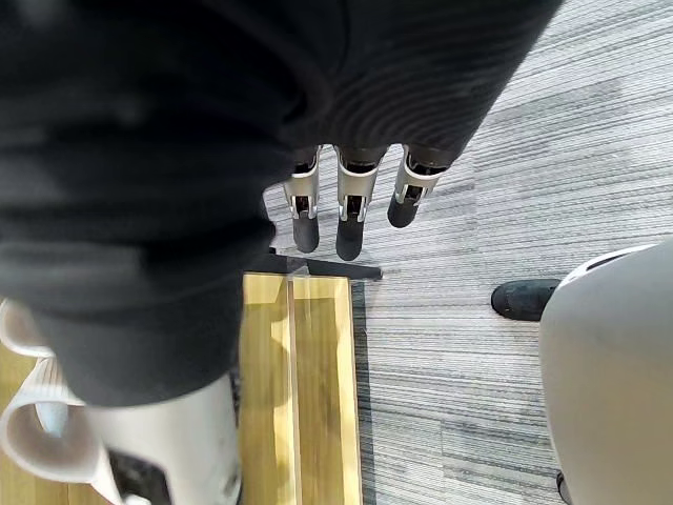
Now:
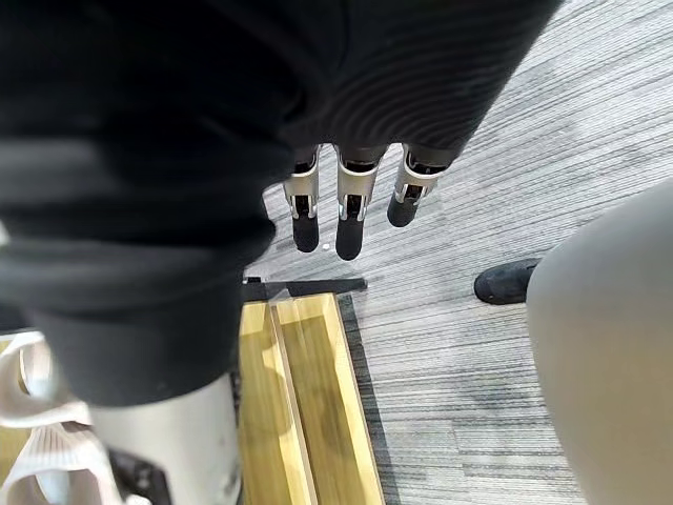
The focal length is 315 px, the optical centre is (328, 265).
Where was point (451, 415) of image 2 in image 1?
[442, 416]
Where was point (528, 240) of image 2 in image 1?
[556, 260]
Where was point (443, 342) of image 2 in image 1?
[448, 345]
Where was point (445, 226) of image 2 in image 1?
[474, 231]
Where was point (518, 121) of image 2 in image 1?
[574, 136]
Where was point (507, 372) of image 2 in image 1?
[506, 387]
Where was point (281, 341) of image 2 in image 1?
[292, 316]
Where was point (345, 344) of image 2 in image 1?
[350, 330]
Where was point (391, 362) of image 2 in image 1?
[392, 355]
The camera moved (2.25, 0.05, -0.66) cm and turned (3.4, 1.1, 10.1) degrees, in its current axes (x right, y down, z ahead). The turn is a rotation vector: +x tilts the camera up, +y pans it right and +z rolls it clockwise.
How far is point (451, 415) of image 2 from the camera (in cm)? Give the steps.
Match in image 1: (442, 416)
Lens distortion: small
Without the rotation = (442, 416) rotated by (-3.4, -1.1, -10.1) degrees = (465, 416)
Disparity in x = 465 - 451 = 14 px
Pixels from centre = 465 - 328 = 137 px
Depth = (focal length × move right - pixels from centre × move ahead) / disparity = (315 × 2.25 - 137 × (-0.66)) / 14 = (708.75 - (-90.42)) / 14 = 799.17 / 14 = 57.1 cm
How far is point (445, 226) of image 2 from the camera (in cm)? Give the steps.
Match in image 1: (474, 231)
Lens distortion: small
Without the rotation = (474, 231) rotated by (-3.4, -1.1, -10.1) degrees = (459, 226)
Disparity in x = 459 - 445 = 14 px
Pixels from centre = 459 - 328 = 131 px
Depth = (focal length × move right - pixels from centre × move ahead) / disparity = (315 × 2.25 - 131 × (-0.66)) / 14 = (708.75 - (-86.46)) / 14 = 795.21 / 14 = 56.8 cm
